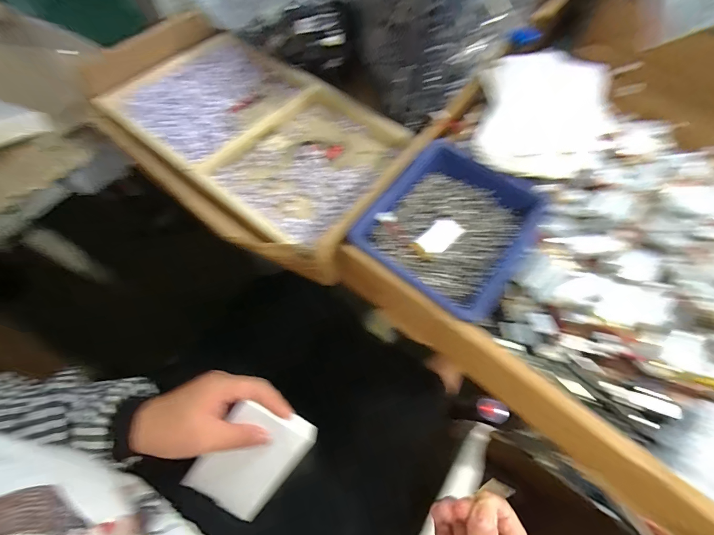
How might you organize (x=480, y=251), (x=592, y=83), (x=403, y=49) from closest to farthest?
(x=480, y=251) < (x=403, y=49) < (x=592, y=83)

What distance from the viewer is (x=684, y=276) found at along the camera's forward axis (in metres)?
0.262

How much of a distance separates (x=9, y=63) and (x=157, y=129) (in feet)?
1.081

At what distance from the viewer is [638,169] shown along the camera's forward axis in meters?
0.299

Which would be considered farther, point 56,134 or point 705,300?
point 56,134

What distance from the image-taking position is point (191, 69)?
38.2cm

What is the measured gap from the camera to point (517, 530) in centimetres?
21.8

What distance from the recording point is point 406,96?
1.110 feet

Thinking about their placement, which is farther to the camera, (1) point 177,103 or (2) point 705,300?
(1) point 177,103

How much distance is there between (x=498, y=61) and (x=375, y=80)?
0.470ft

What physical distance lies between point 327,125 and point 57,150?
1.013 ft

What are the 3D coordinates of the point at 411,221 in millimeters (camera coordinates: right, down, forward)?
(51, -43, 292)

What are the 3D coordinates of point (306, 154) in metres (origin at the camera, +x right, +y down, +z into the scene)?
(-0.058, -0.130, 0.358)

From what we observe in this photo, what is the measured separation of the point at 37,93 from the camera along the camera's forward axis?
467mm

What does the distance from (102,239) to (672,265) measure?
147.0 cm

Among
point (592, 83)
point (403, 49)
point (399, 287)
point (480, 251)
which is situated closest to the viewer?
point (399, 287)

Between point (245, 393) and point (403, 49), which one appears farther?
point (403, 49)

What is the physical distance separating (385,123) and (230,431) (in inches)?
14.07

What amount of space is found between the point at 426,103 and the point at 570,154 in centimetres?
15.3

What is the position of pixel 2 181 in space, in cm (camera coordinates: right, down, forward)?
(-38.1, -9.2, 33.8)

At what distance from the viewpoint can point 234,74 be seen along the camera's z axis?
408mm

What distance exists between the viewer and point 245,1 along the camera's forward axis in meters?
0.357

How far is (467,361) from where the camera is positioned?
0.842 ft
